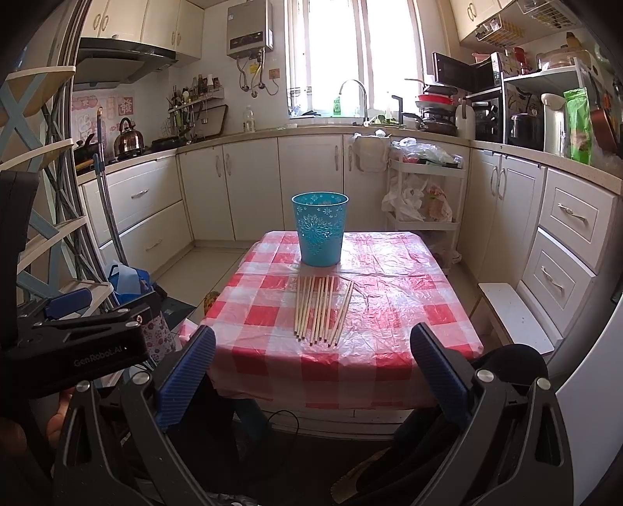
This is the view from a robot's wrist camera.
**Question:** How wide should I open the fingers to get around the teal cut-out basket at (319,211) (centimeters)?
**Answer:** 10.9 centimeters wide.

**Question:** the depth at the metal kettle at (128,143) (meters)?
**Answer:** It's 1.107 meters away.

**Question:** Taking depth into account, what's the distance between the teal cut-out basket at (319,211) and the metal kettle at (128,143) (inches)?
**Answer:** The distance is about 61.5 inches.

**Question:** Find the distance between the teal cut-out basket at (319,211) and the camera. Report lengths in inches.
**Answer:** 19.9 inches.

